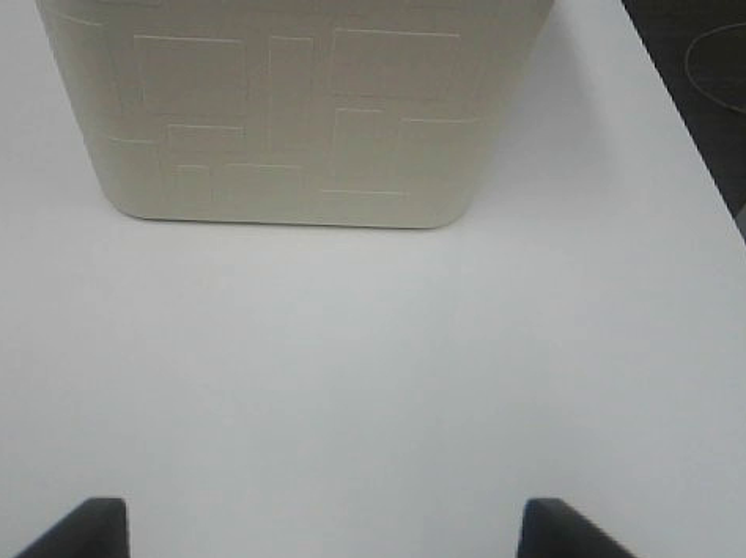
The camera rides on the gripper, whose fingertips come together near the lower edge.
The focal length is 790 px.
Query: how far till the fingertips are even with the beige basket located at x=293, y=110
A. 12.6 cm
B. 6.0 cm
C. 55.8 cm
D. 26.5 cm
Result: D
